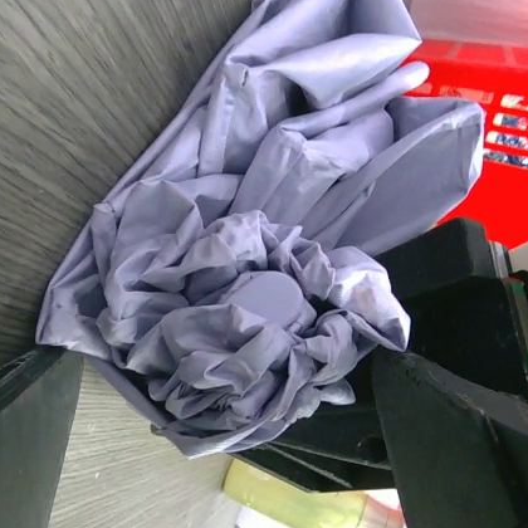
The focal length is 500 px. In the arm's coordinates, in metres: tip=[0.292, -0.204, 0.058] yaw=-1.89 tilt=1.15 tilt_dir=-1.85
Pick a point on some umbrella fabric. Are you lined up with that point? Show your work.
Umbrella fabric: at (220, 286)
Where the gripper would land if lowered vertically: (94, 303)
Offset right in the picture ≈ 0.001 m
Offset up in the picture ≈ 0.028 m
Picture right, in the arm's axes = (cos(yaw), sin(yaw)) = (cos(-1.89), sin(-1.89)) = (-0.314, -0.949)
Picture up, in the arm's axes = (-sin(yaw), cos(yaw)) = (0.949, -0.314)
Move = offset right × picture right + offset up × picture up = 0.001 × (-0.314, -0.949) + 0.028 × (0.949, -0.314) = (0.026, -0.010) m
Goal = tip + move = (0.292, -0.204) + (0.026, -0.010) = (0.318, -0.214) m
Distance to move = √(0.026² + (-0.010)²) = 0.028 m
Lined up (within 0.02 m)? 0.028 ≥ 0.02, so no
